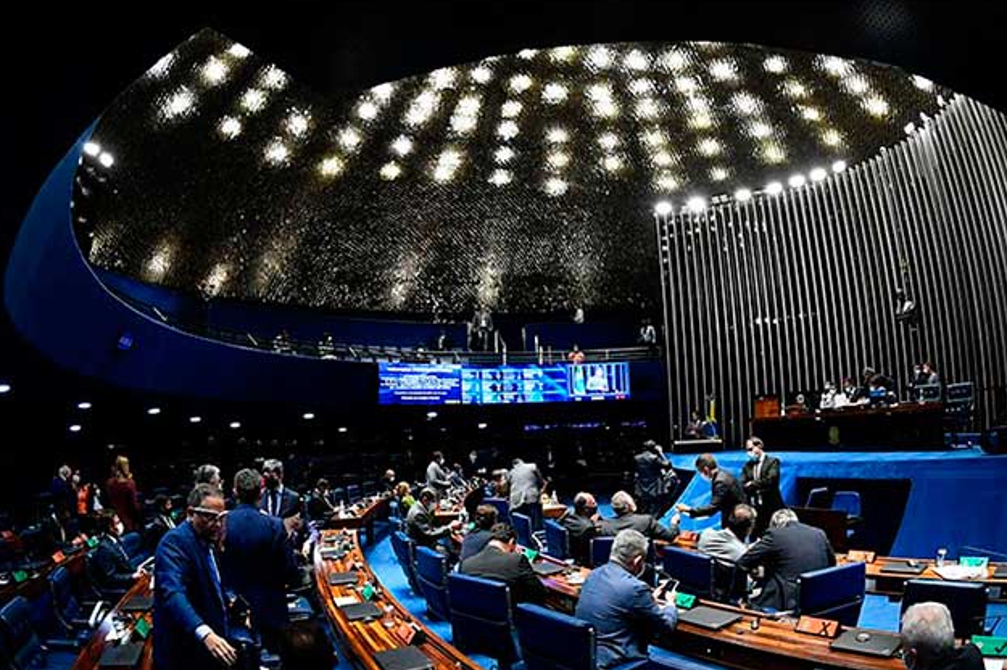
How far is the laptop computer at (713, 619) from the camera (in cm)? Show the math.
Edge pixels: (680, 612), (734, 622)
Actual size ≈ 34.5 cm
Size in the image = √((734 - 680)² + (622 - 612)²) = 55 px
Focal length ≈ 650 px
Depth = focal length · actual size / size in the image = 650 · 34.5 / 55 = 407.7 cm
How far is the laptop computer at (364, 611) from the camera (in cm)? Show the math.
Edge pixels: (343, 613), (381, 610)
Actual size ≈ 25.9 cm
Size in the image = √((381 - 343)² + (613 - 610)²) = 38 px
Depth = focal length · actual size / size in the image = 650 · 25.9 / 38 = 443.0 cm
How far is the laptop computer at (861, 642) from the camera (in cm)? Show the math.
Edge pixels: (832, 640), (899, 649)
Actual size ≈ 35.2 cm
Size in the image = √((899 - 832)² + (649 - 640)²) = 68 px
Depth = focal length · actual size / size in the image = 650 · 35.2 / 68 = 336.5 cm
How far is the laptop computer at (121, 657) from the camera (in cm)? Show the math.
Edge pixels: (100, 655), (142, 654)
Actual size ≈ 22.3 cm
Size in the image = √((142 - 100)² + (655 - 654)²) = 42 px
Depth = focal length · actual size / size in the image = 650 · 22.3 / 42 = 345.1 cm
